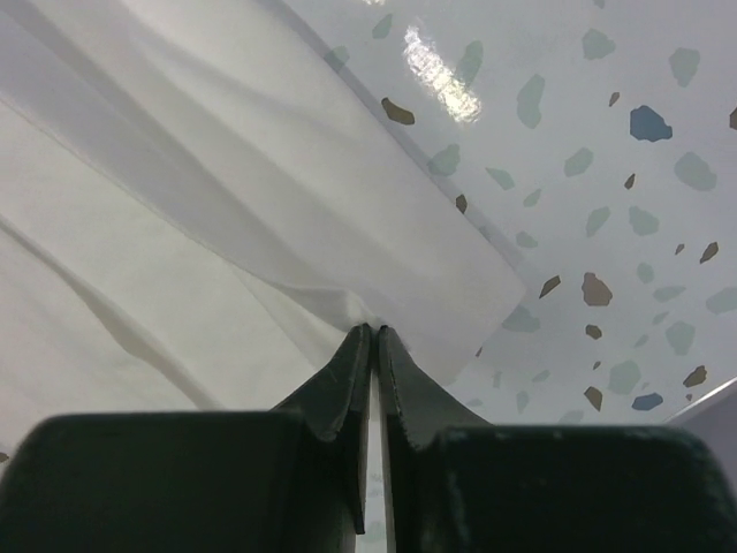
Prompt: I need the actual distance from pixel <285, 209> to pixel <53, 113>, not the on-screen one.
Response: ~9.0 cm

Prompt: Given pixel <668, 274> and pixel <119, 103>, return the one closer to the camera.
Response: pixel <119, 103>

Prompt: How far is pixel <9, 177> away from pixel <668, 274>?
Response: ~27.9 cm

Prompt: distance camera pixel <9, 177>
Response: ~17.4 cm

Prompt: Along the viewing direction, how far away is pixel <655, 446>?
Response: ~3.3 cm

